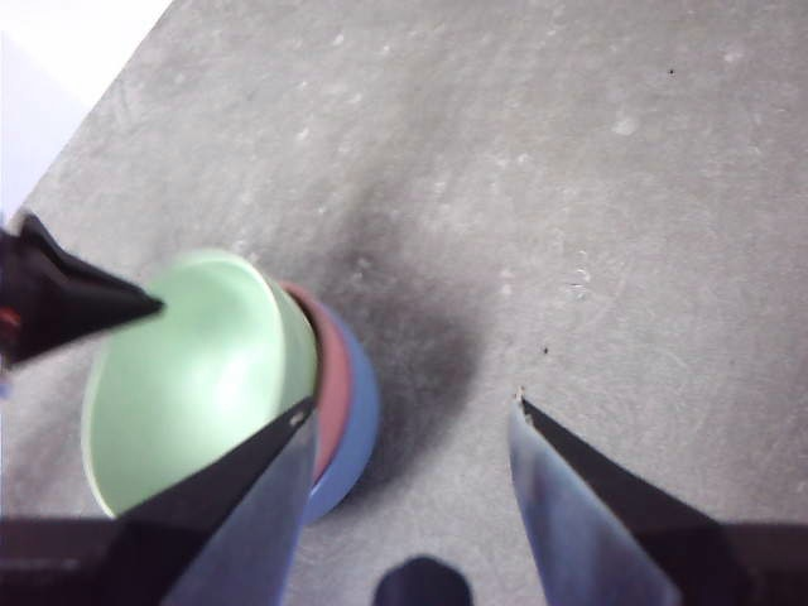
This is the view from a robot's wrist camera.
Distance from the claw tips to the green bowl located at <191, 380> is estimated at 248 mm.
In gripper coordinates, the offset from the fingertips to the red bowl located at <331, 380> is 42 mm left, 70 mm down and 140 mm forward.
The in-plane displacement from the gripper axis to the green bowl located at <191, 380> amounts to 133 mm left and 96 mm down.
